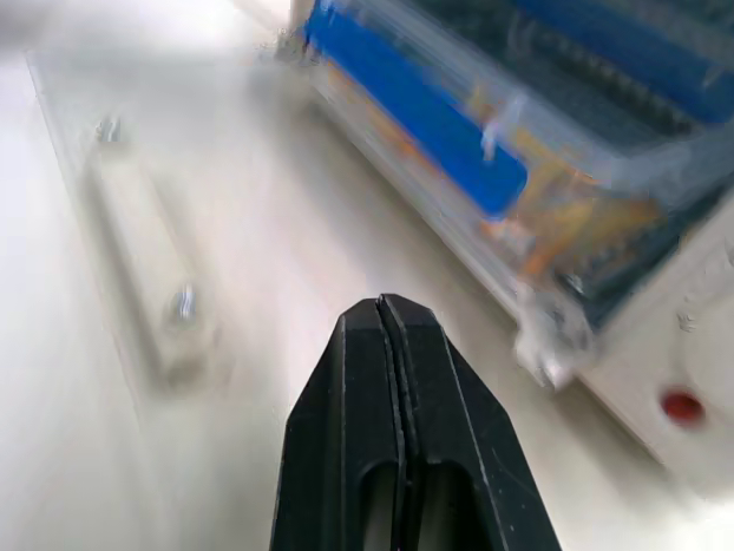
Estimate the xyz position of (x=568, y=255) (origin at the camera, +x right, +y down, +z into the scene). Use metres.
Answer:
(0.072, -0.007, 0.169)

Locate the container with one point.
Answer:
(460, 144)

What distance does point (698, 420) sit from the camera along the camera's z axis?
0.146 m

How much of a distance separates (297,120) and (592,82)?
6.92 inches

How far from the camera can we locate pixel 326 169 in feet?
0.833

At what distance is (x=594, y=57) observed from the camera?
0.876ft

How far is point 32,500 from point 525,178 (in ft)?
0.581

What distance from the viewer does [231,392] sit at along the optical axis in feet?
0.505

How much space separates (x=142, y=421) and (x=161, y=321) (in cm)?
3.3

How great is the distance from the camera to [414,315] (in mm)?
79

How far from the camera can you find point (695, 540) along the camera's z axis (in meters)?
0.151

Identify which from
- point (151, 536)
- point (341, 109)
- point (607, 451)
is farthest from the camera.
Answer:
point (341, 109)

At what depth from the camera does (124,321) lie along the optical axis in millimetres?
163

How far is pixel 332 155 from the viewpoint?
26.4 centimetres

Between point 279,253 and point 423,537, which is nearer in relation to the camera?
point 423,537

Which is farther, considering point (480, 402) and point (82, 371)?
point (82, 371)

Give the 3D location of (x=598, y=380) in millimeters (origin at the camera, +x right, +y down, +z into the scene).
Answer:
(85, 39, 172)

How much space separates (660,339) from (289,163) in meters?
0.188
